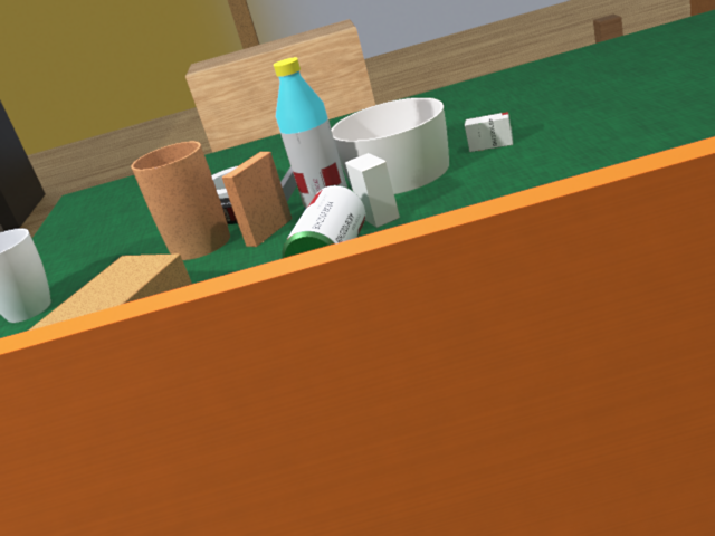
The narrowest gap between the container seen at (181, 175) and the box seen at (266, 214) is 36 mm.
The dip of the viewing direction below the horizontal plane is 26°.
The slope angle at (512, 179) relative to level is 0°.
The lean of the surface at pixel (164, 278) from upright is 0°.
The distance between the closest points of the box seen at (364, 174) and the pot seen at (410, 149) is 33 mm.
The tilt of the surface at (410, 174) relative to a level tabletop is 83°.
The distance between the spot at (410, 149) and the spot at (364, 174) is 106 mm.
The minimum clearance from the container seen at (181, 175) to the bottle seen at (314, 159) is 100 mm.
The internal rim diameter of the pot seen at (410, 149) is 149 mm.
